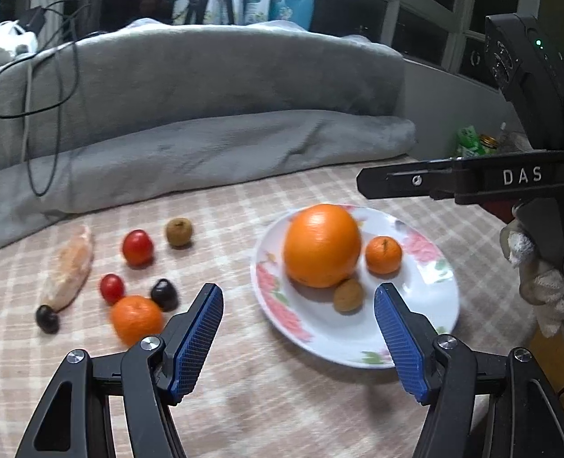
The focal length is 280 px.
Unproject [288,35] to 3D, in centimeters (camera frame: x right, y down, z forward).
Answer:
(0.5, -26.2, 31.0)

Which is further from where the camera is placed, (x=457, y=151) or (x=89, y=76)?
(x=457, y=151)

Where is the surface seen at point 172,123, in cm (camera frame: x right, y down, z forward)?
(-13.9, -12.9, 31.0)

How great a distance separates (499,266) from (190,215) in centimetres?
38.8

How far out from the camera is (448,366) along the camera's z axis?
62 mm

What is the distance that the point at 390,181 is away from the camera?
137 mm

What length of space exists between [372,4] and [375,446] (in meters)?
1.62

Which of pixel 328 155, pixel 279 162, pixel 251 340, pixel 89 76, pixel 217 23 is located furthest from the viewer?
pixel 217 23

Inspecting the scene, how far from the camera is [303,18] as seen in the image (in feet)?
1.79

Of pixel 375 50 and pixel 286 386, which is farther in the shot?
pixel 375 50

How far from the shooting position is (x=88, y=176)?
0.26m

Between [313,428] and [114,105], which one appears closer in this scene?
[313,428]

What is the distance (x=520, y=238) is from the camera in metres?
0.12

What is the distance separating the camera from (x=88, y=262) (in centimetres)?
21.8

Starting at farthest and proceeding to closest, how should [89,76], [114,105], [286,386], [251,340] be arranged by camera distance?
1. [114,105]
2. [89,76]
3. [251,340]
4. [286,386]

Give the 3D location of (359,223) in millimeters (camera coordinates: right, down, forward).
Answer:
(80, -5, 279)

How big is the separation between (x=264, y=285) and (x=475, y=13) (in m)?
2.25

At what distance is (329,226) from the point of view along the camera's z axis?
0.20 metres

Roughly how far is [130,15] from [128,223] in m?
0.96

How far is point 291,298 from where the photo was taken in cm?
21.1

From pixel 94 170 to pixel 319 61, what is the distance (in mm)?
337

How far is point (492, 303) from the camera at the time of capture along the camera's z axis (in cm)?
22.9

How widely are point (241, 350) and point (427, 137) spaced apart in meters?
0.65
